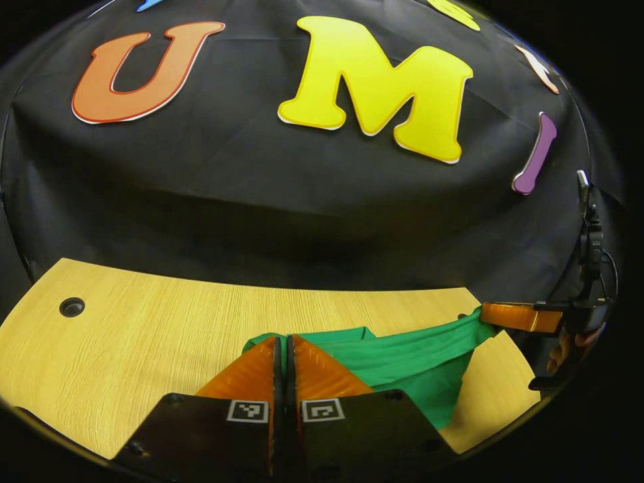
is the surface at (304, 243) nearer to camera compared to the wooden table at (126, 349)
No
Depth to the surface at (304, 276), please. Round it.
The camera sees the surface at (304, 276) at a depth of 37 centimeters.
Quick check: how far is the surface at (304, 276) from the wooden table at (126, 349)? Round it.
The segment joining the surface at (304, 276) and the wooden table at (126, 349) has a length of 32 centimeters.
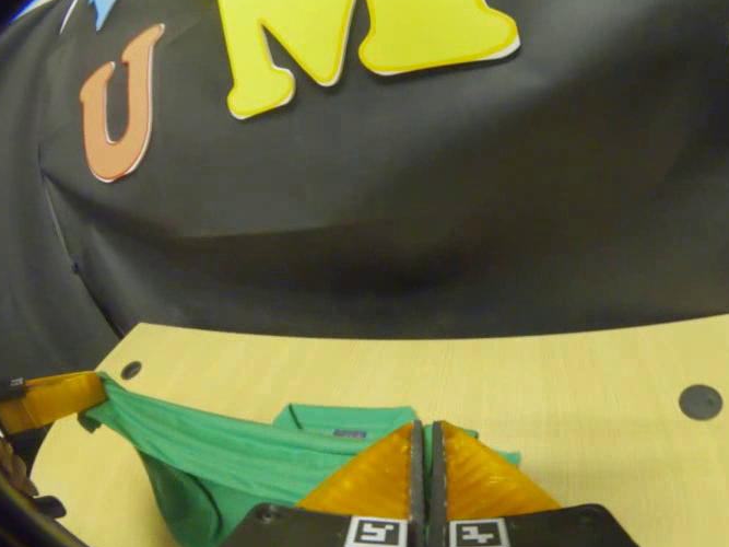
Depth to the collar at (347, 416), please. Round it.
The camera sees the collar at (347, 416) at a depth of 35 centimeters.
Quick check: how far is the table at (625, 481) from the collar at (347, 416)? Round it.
The segment joining the table at (625, 481) and the collar at (347, 416) has a length of 29 centimeters.
